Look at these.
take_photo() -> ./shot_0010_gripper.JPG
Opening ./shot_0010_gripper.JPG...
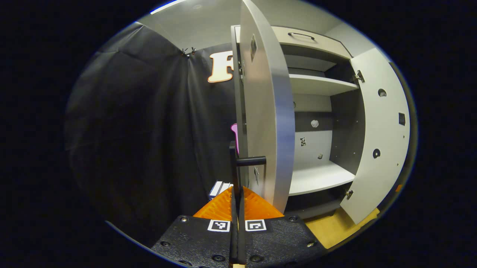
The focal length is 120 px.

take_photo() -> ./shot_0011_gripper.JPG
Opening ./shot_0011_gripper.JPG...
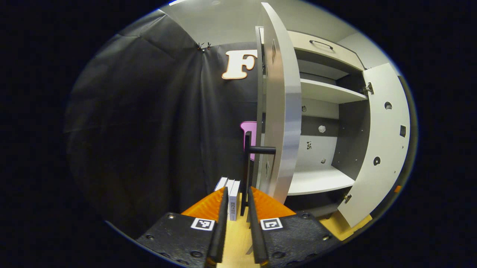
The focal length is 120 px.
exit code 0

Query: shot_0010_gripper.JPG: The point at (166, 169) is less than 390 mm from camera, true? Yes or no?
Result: No
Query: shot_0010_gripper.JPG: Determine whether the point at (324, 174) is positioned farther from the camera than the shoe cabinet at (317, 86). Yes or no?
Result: Yes
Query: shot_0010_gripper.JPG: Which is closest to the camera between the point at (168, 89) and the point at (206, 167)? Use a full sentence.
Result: Of the two, the point at (168, 89) and the point at (206, 167), the one nearest the camera is the point at (168, 89).
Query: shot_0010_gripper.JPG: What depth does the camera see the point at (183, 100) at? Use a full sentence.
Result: From where the picture was taken, the point at (183, 100) is about 668 mm away.
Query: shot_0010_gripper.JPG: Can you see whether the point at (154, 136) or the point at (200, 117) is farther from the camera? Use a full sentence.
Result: Given the point at (154, 136) and the point at (200, 117), the farther one from the lens is the point at (200, 117).
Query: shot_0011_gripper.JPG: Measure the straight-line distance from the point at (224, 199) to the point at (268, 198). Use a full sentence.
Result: A string stretched from the point at (224, 199) to the point at (268, 198) would measure 46 mm.
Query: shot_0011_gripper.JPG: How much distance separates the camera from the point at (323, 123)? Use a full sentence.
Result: The distance from the camera to the point at (323, 123) comes out to 482 mm.
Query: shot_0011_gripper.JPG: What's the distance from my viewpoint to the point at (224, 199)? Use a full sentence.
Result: The z-distance from the camera to the point at (224, 199) is 105 mm.
